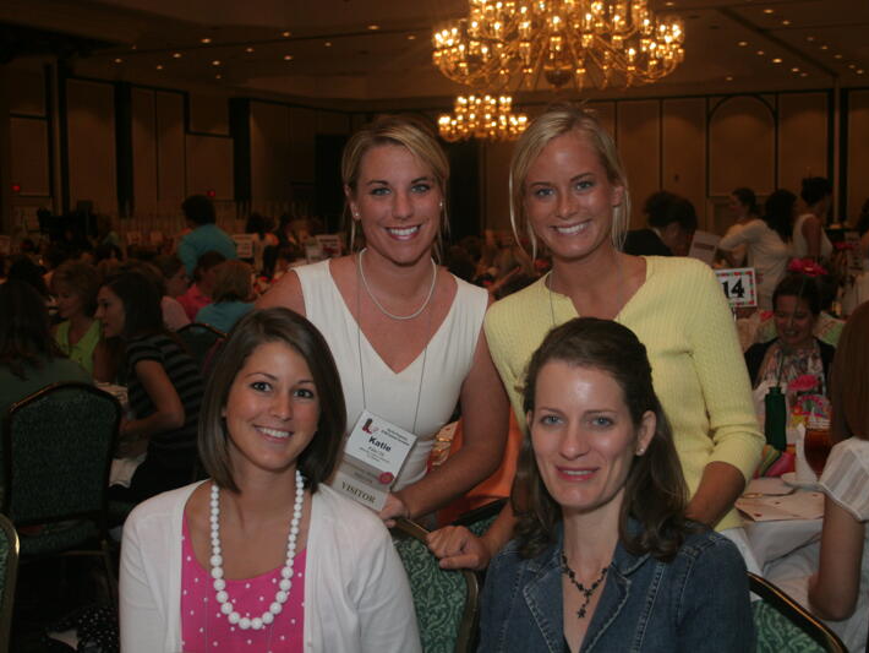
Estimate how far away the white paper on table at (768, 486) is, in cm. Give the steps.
Opposite edges: (742, 493), (795, 490)
Actual size ≈ 16.6 cm
Apparent size = √((795 − 742)² + (493 − 490)²) = 53 px
Focal length ≈ 1030 px
Distance = focal length × actual size ÷ apparent size = 1030 × 16.6 ÷ 53 = 322.6 cm
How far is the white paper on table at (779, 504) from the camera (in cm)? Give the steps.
Opposite edges: (735, 506), (824, 502)
Actual size ≈ 26.0 cm
Apparent size = √((824 − 735)² + (506 − 502)²) = 89 px
Distance = focal length × actual size ÷ apparent size = 1030 × 26.0 ÷ 89 = 300.9 cm
